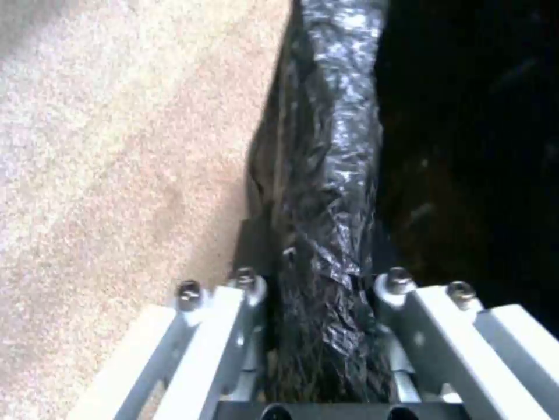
Judging by eye, the spot at pixel (x=71, y=163) is 291 millimetres from the camera.
The distance between the lens and the spot at pixel (x=182, y=248) is 296 millimetres.
The spot at pixel (x=52, y=92) lies at roughly 301 millimetres from the camera.
The spot at pixel (x=52, y=92) and the spot at pixel (x=82, y=67) sit about 37 millimetres from each other.
As the crow flies, the spot at pixel (x=53, y=203) to the spot at pixel (x=17, y=48) is 141 millimetres.
